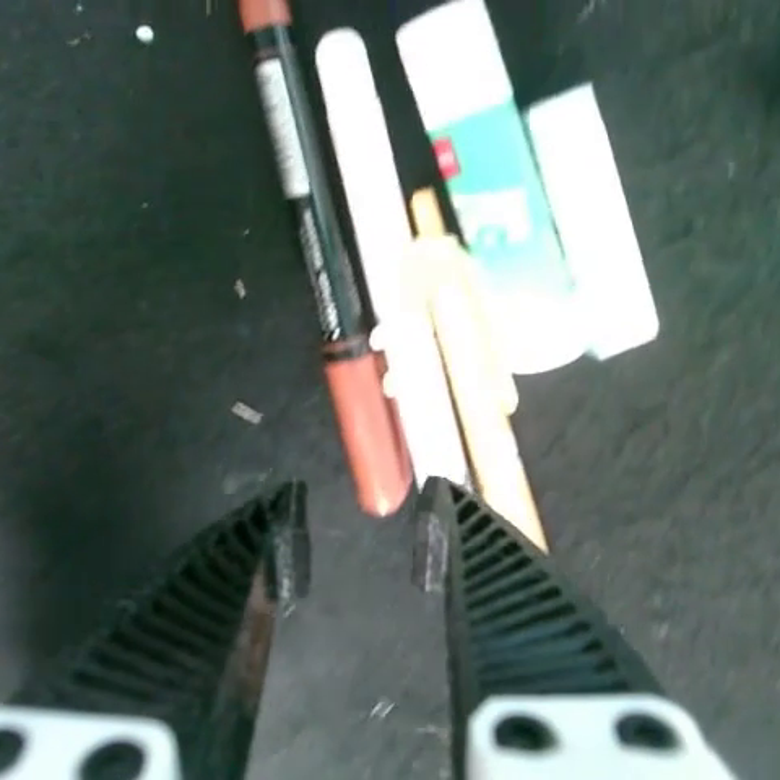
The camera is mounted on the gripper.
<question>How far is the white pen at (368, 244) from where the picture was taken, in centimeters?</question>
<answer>17.3 cm</answer>
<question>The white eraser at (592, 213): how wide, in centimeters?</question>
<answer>1.8 cm</answer>
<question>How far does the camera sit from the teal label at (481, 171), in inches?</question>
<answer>6.7 in</answer>
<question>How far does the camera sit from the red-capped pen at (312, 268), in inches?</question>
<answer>6.9 in</answer>
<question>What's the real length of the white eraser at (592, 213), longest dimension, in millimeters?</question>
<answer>64 mm</answer>
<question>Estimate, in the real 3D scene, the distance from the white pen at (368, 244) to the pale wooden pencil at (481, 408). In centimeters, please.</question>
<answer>4.9 cm</answer>
